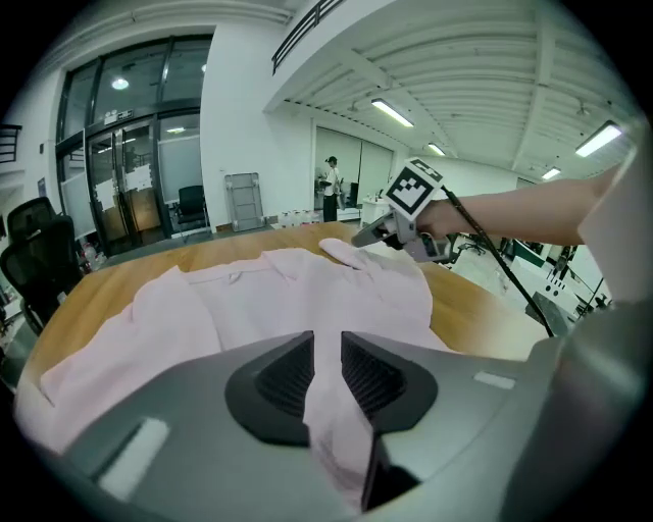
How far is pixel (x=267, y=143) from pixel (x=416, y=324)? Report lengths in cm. around 363.3 cm
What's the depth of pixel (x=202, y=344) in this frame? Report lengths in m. around 0.143 m
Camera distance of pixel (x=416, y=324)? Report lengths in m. around 0.185 m
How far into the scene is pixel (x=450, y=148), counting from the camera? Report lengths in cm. around 318.5 cm
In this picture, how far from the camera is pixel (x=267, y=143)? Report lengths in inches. around 101.6 in
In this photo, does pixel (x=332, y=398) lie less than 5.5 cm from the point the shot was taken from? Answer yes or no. no
